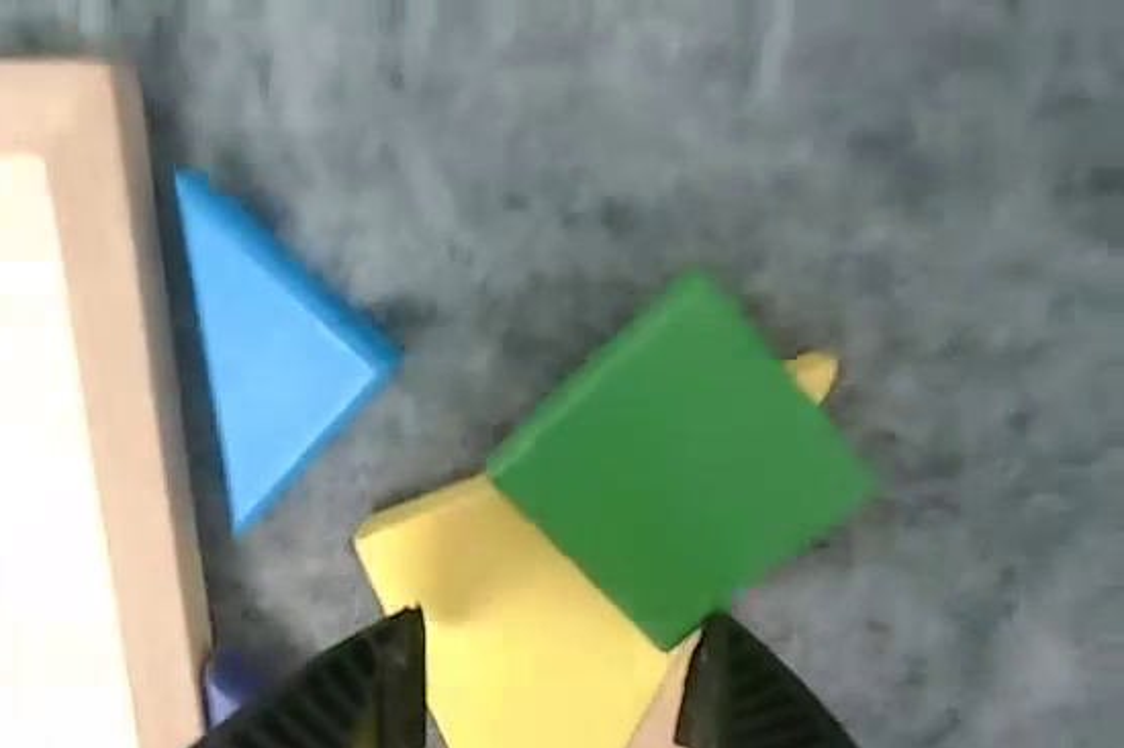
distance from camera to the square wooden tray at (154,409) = 4.7 inches
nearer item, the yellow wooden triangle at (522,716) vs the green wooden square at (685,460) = The green wooden square
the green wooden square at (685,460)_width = 1.3 inches
